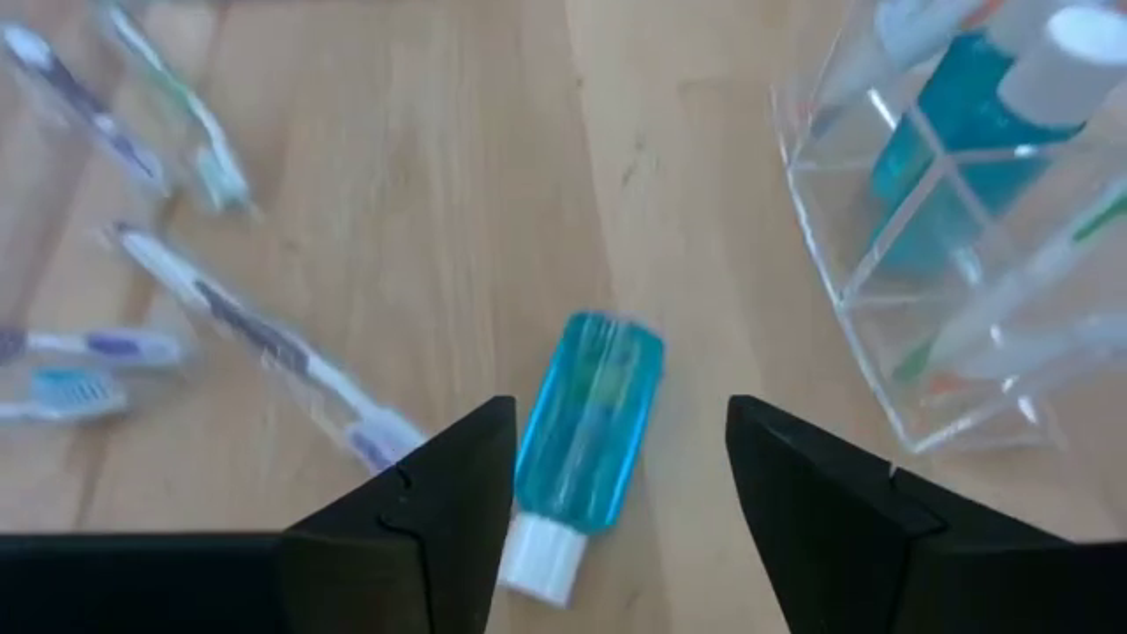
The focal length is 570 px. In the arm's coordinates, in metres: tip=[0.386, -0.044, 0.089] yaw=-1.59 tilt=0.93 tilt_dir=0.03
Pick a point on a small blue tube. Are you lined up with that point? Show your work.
Small blue tube: pixel (587, 428)
Where the gripper would land if it went straight down: (616, 508)
Error right in the picture ≈ -0.008 m
Error up in the picture ≈ 0.023 m
Picture right, in the arm's axes = (cos(yaw), sin(yaw)) = (cos(-1.59), sin(-1.59)) = (-0.019, -1.000)
Picture up, in the arm's axes = (-sin(yaw), cos(yaw)) = (1.000, -0.019)
Move = error right × picture right + error up × picture up = -0.008 × (-0.019, -1.000) + 0.023 × (1.000, -0.019) = (0.023, 0.008) m
Target = tip + move = (0.386, -0.044) + (0.023, 0.008) = (0.409, -0.036) m
Length of the move = √(0.023² + 0.008²) = 0.024 m
Lined up (within 0.02 m)? 0.024 ≥ 0.02, so no
